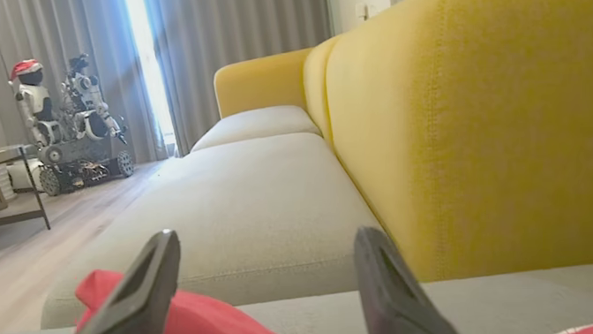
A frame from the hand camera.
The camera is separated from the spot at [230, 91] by 299 centimeters.
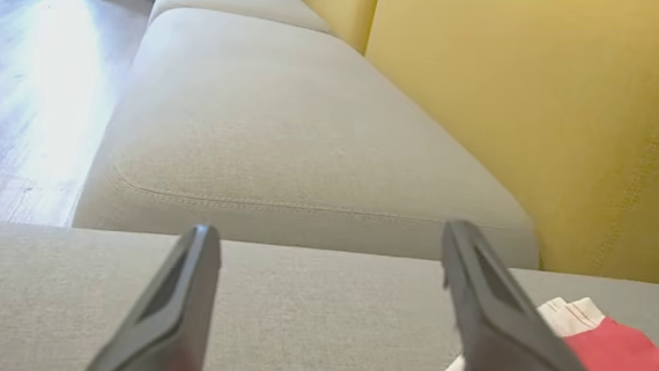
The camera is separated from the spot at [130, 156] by 63 centimeters.
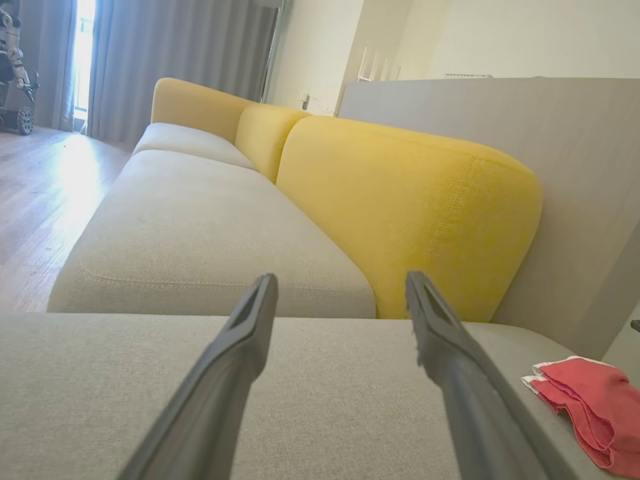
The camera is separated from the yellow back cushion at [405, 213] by 70 centimeters.
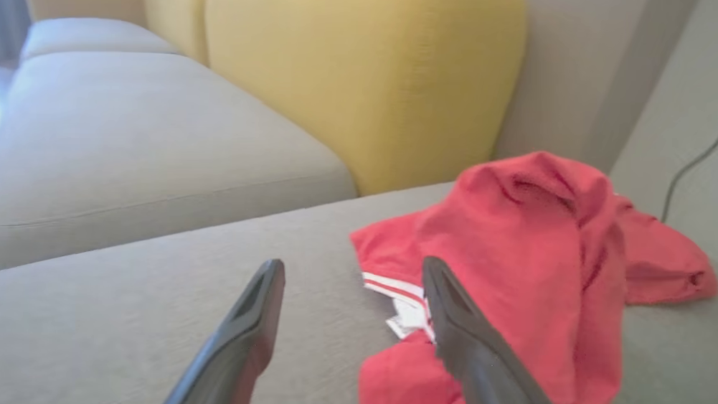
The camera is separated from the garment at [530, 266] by 18 centimeters.
